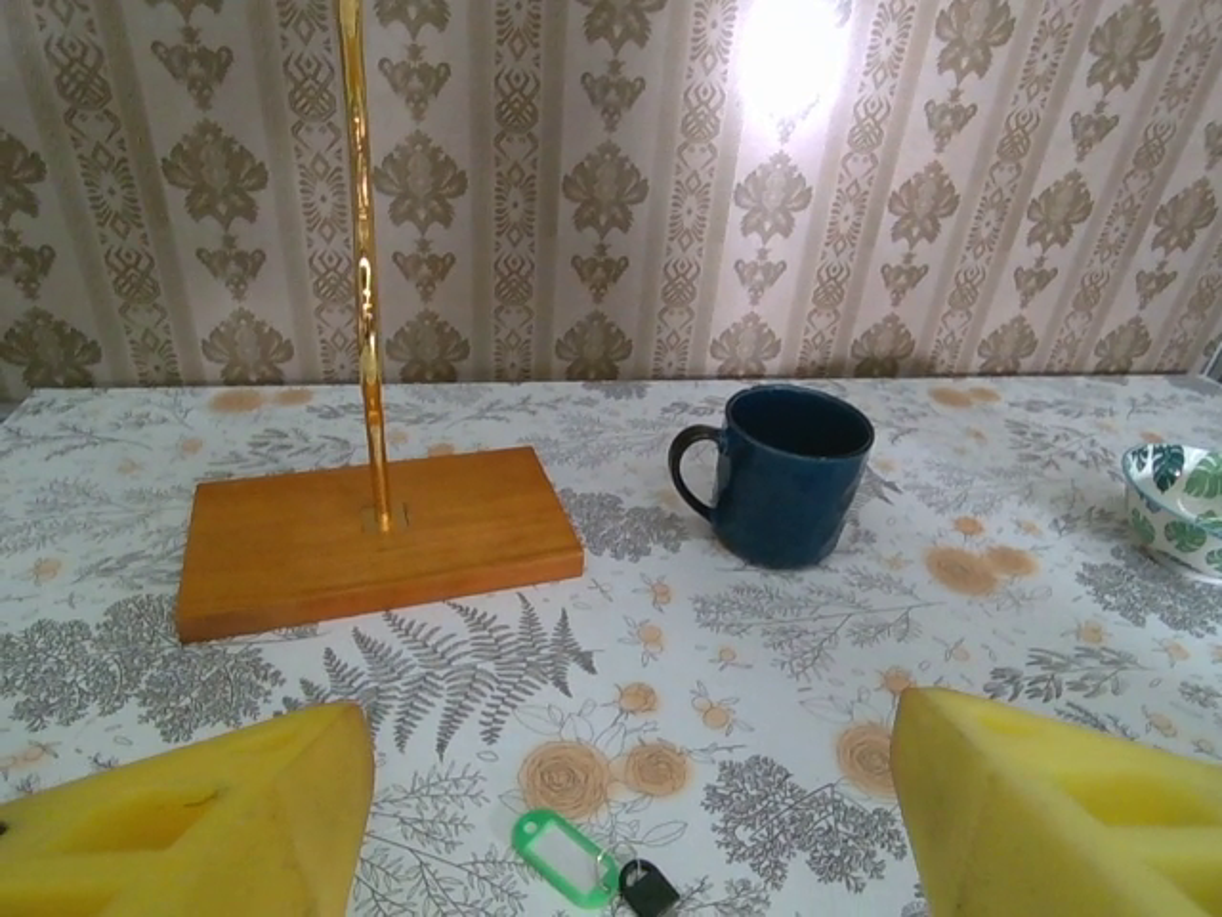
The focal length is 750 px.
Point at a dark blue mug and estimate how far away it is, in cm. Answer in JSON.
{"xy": [793, 474], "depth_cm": 41.2}
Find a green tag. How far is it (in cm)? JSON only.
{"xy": [566, 854], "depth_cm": 29.5}
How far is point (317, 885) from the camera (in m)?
0.08
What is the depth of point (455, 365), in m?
0.64
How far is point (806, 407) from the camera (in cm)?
47.7
